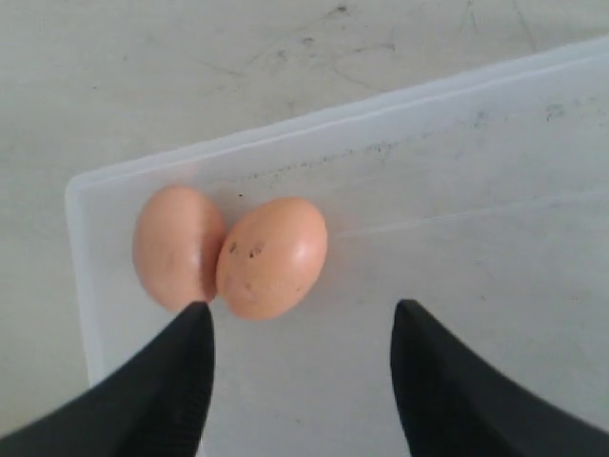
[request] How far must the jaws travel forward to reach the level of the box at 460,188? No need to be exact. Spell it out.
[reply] eighty-eight millimetres
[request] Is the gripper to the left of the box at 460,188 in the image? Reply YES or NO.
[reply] YES
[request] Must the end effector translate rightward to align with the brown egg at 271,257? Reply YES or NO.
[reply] NO
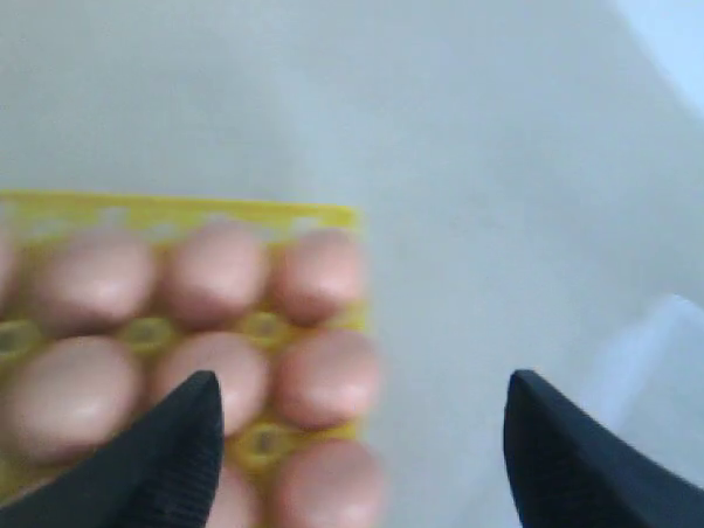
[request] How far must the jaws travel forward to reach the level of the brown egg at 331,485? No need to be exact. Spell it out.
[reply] sixty-nine millimetres
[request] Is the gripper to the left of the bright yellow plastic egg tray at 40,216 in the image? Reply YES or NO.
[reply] NO
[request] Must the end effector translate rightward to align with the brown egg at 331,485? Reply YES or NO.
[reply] NO
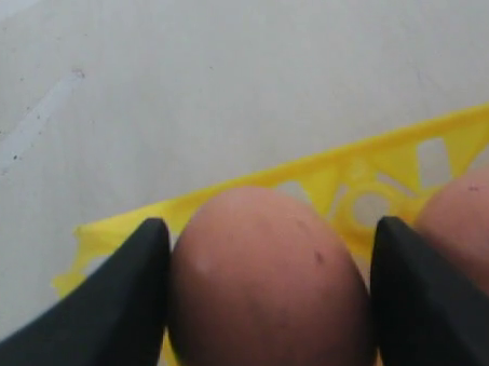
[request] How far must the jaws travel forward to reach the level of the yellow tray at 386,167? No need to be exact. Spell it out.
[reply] sixty-nine millimetres
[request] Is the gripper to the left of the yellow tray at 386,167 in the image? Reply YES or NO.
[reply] YES
